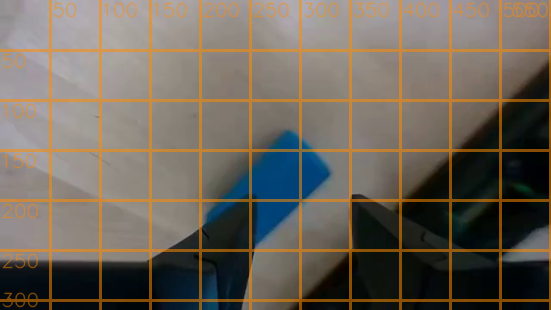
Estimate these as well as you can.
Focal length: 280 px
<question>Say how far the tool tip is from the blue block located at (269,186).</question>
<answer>The distance separating the blue block located at (269,186) from the fingertips is 2.5 cm.</answer>
